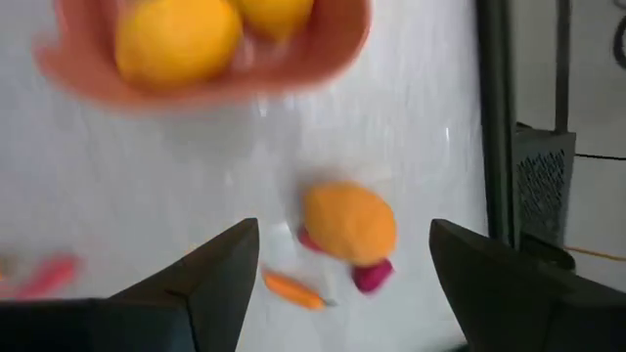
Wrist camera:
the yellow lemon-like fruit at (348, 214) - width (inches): 2.5
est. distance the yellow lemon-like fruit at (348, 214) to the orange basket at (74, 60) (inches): 6.6
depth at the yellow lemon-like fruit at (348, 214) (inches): 8.3
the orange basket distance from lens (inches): 5.6
